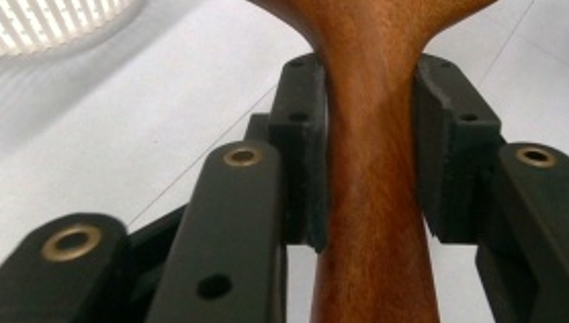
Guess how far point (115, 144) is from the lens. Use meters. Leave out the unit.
0.221

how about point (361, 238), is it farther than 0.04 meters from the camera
Yes

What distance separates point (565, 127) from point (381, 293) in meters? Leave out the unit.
0.232

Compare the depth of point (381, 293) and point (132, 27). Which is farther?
point (132, 27)

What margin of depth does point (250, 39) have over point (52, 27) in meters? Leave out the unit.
0.035

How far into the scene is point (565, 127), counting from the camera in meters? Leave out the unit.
0.249

